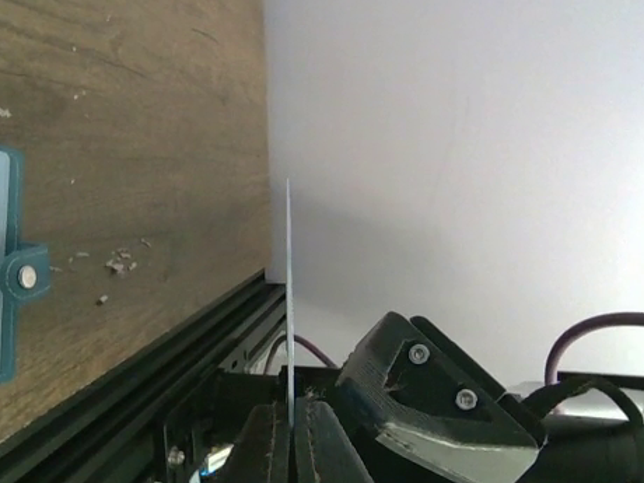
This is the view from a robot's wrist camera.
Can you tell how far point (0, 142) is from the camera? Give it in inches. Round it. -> 10 inches, roughly.
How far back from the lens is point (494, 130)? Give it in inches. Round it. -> Looks like 28 inches.
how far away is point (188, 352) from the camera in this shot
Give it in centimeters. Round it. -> That's 46 centimeters.
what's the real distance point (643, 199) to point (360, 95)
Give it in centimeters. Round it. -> Around 38 centimeters.
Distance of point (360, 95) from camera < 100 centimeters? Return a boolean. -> True
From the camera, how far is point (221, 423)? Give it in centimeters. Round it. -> Looks like 46 centimeters.
